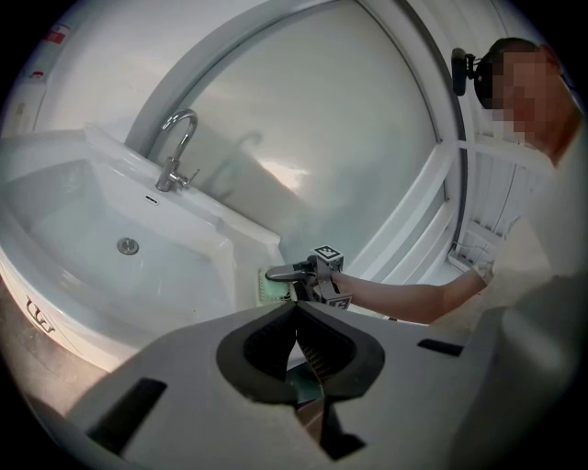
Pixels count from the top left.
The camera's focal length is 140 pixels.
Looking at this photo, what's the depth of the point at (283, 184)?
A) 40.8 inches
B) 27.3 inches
B
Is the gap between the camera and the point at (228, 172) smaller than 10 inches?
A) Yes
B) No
B
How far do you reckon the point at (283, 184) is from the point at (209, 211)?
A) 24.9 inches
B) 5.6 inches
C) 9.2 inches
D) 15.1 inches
D
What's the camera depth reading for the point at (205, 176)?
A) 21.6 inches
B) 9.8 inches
A
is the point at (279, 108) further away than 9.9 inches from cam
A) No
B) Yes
B
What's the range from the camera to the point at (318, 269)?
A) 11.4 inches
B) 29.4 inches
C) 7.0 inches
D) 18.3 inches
A
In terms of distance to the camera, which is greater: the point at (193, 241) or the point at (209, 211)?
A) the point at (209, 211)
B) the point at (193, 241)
A
